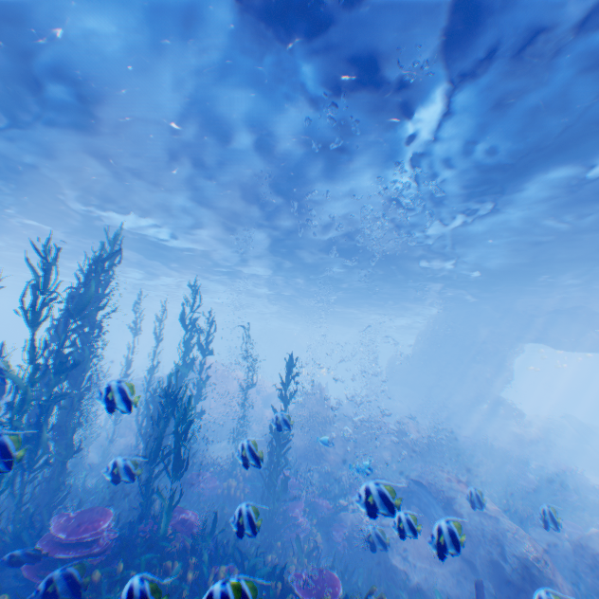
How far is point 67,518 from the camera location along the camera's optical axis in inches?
255

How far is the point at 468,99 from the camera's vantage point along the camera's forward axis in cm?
774

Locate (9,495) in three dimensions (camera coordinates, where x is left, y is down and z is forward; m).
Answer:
(7.87, 5.33, 8.21)

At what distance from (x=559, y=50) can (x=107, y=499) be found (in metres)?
16.8

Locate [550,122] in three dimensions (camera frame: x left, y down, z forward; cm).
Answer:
(-669, -472, 813)

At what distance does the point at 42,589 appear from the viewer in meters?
4.31

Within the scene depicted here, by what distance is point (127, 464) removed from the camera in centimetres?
586

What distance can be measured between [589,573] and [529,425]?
20699 millimetres

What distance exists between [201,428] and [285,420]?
16.1 m

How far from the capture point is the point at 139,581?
3095 millimetres

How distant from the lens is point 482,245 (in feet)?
51.0

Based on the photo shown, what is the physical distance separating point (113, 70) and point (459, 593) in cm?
1689

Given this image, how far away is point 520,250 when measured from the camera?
619 inches

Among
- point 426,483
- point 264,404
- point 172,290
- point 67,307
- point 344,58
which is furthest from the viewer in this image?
point 172,290

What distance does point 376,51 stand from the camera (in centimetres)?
682

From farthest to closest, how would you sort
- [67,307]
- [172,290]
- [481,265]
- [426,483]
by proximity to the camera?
[172,290], [481,265], [426,483], [67,307]

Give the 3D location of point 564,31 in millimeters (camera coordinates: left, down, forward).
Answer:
(-5278, -5330, 6071)

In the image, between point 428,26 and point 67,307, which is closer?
point 428,26

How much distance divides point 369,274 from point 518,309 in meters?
12.6

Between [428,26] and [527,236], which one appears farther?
[527,236]

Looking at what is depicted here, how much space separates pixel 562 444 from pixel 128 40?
4408 centimetres

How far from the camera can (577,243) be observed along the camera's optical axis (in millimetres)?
14309

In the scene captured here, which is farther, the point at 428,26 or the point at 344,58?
the point at 344,58
